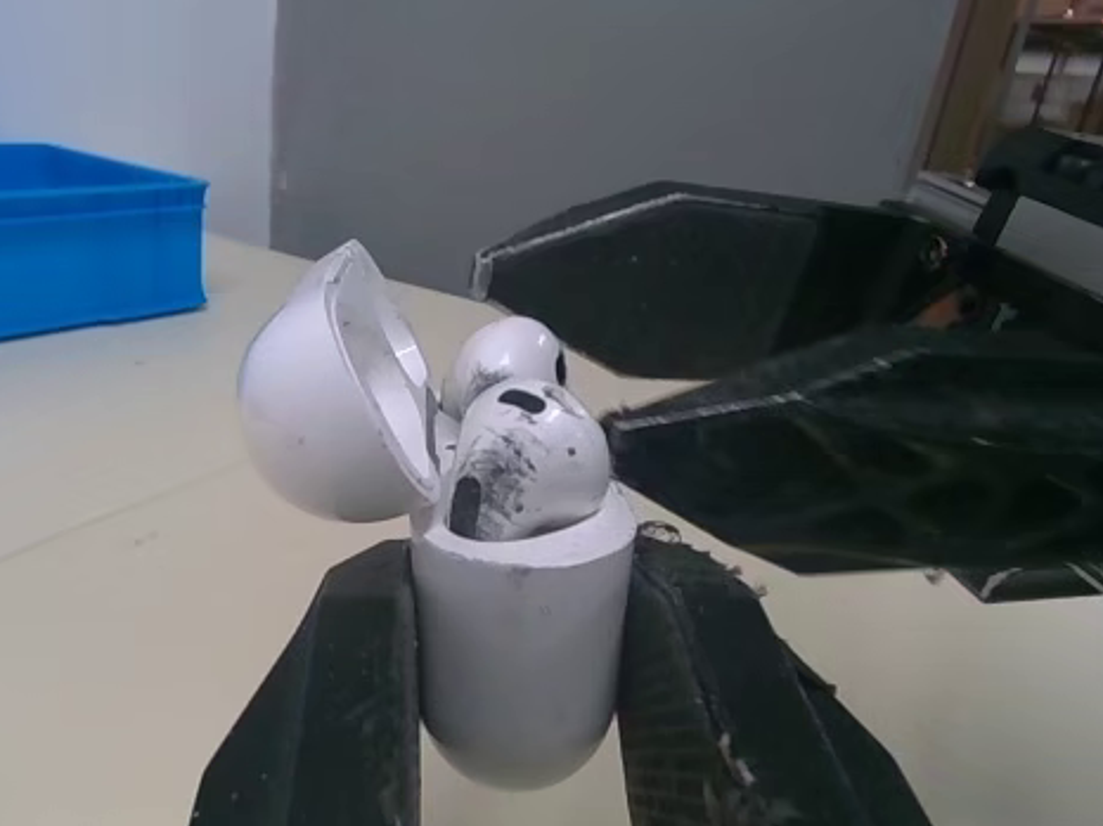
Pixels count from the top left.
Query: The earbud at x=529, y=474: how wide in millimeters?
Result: About 13 mm.
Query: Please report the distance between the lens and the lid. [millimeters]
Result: About 81 mm.
